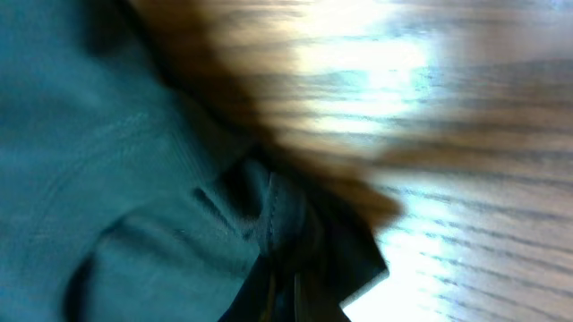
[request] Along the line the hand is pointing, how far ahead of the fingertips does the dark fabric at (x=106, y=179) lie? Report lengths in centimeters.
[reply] 3.8 cm
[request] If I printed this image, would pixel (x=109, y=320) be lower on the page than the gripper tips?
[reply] yes
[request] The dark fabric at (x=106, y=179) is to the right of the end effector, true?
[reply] no
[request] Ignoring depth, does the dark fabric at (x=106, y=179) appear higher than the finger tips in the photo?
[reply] yes
